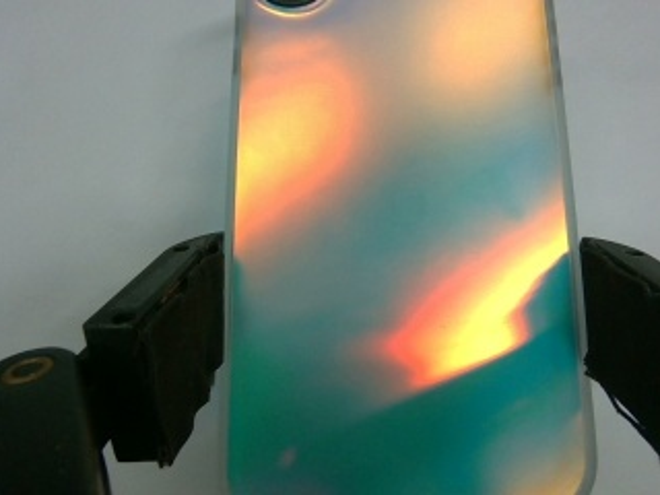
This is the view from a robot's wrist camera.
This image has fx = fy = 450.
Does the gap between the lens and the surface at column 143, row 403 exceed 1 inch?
Yes

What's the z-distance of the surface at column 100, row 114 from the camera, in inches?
Approx. 5.9 inches

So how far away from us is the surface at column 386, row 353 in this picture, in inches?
Approx. 2.9 inches

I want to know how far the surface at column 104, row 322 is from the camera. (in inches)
Approx. 2.5 inches

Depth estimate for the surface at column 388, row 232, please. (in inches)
Approx. 3.1 inches

